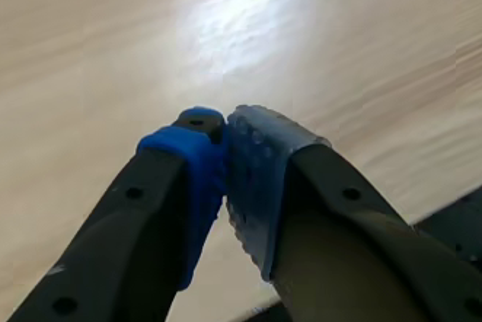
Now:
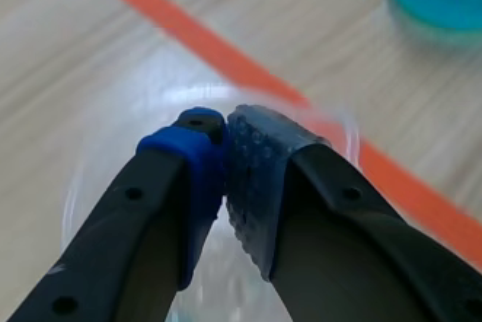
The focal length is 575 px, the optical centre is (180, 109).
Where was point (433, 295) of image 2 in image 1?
on the gripper
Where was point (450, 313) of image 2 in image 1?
on the gripper
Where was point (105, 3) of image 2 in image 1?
out of view
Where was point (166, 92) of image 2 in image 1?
out of view
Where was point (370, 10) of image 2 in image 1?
out of view
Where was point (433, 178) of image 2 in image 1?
out of view
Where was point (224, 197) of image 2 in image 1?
on the gripper
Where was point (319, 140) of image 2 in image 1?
on the gripper
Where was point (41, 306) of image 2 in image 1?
on the gripper
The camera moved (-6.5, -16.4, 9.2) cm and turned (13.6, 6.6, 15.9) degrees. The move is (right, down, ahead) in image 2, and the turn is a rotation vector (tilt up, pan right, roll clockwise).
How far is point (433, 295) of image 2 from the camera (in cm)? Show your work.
Match in image 1: it moves with the camera, so can't triangulate
Depth by eye ≈ 6.4 cm
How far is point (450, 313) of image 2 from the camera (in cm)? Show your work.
Match in image 1: it moves with the camera, so can't triangulate
Depth by eye ≈ 6.2 cm
